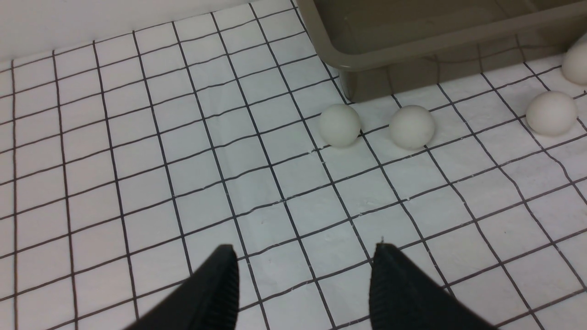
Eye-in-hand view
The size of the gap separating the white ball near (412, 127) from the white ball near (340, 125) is 1 in.
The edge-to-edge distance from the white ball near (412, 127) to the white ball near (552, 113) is 4 in.
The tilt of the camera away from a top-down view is 32 degrees.
